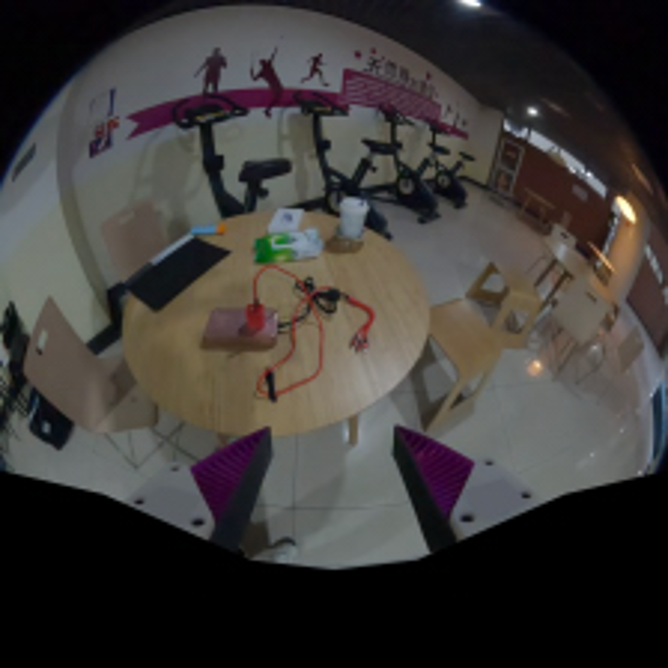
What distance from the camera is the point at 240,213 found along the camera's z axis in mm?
1486

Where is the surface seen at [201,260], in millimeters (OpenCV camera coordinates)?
(-416, -225, 718)

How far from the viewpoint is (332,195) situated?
2.161 metres

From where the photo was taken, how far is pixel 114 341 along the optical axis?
139.6 centimetres

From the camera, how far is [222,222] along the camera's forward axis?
89.5 cm

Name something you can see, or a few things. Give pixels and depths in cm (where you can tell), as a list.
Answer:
- round wooden table (329, 365): 52.7 cm
- magenta banner (240, 105)
- dark laptop-like slab (180, 272): 67.3 cm
- thin cable (278, 323)

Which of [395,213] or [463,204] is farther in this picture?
[463,204]

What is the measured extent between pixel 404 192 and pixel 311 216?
2.681 meters

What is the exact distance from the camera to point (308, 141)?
2.163 meters

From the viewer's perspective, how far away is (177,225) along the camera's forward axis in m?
1.792

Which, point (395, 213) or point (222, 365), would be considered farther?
point (395, 213)

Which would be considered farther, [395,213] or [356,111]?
[395,213]

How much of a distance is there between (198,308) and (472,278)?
96.32 inches

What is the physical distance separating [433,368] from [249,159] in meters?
2.303

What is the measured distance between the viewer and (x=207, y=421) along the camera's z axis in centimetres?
41.7

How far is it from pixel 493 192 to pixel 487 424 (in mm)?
7192

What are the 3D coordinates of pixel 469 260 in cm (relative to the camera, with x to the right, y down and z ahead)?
(148.3, -79.1, 251.0)

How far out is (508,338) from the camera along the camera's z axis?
5.420ft
